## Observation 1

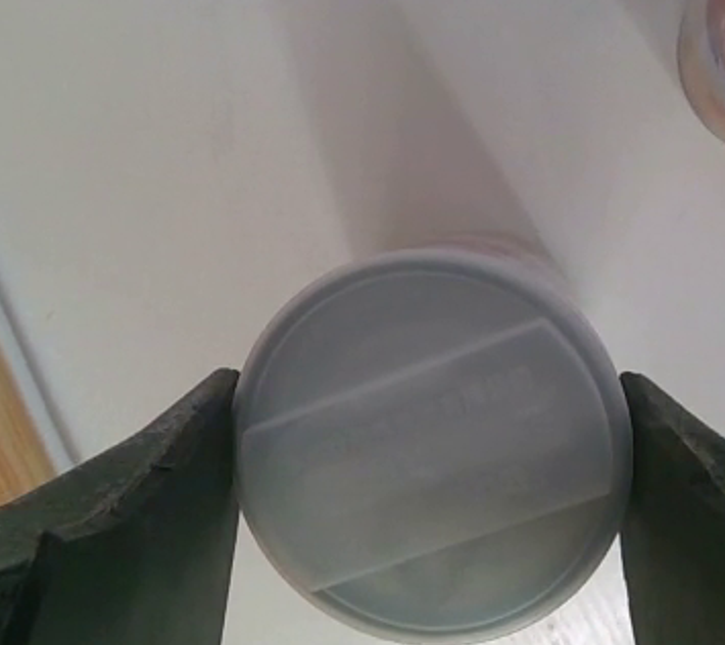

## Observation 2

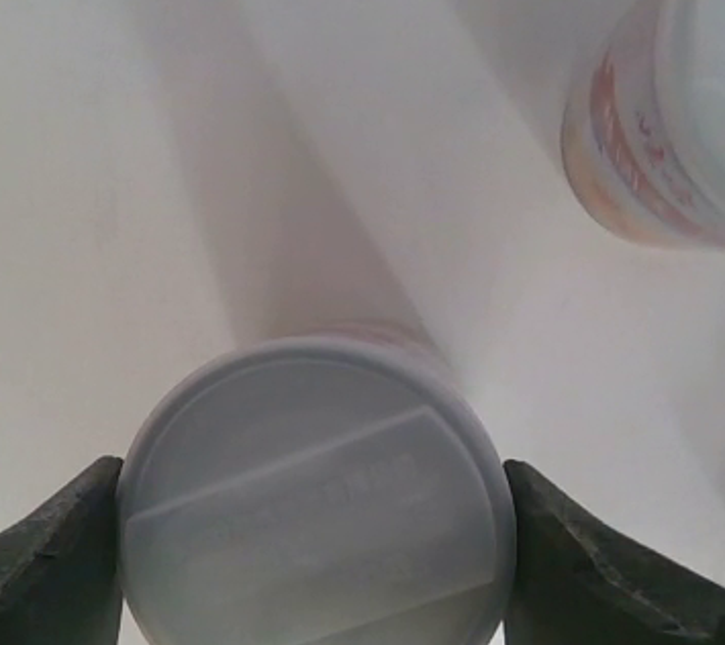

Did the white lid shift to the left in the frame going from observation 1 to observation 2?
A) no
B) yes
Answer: B
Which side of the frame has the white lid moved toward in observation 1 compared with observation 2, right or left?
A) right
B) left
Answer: A
